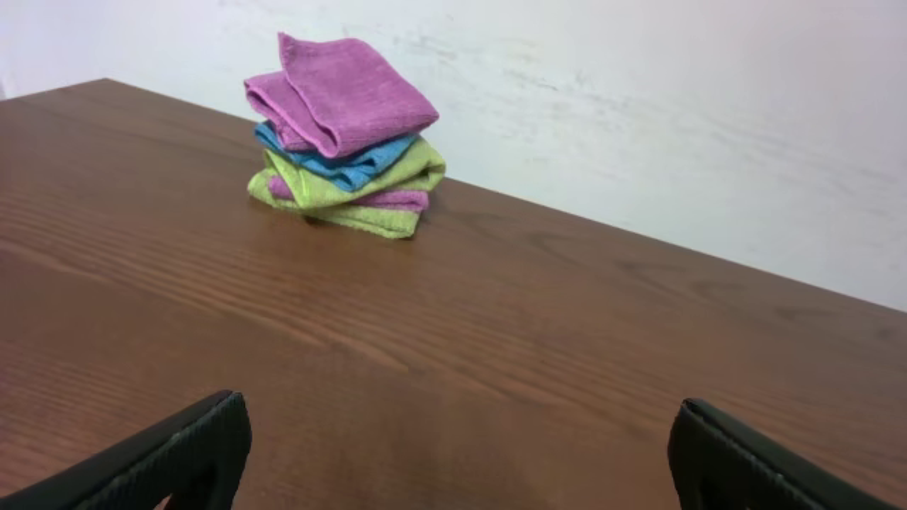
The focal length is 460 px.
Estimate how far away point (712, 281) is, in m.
0.561
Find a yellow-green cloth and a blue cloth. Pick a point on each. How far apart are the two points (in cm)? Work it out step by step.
Yellow-green cloth: pixel (319, 200), depth ~ 41.7 cm
Blue cloth: pixel (350, 170), depth ~ 41.7 cm
Offset across the image ~ 3.9 cm
Depth offset = 41.7 - 41.7 = 0.0 cm
Total distance = sqrt(offset across the image**2 + depth offset**2) = sqrt(3.9**2 + 0.0**2) = 3.9 cm
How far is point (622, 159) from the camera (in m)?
0.618
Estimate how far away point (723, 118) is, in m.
0.577
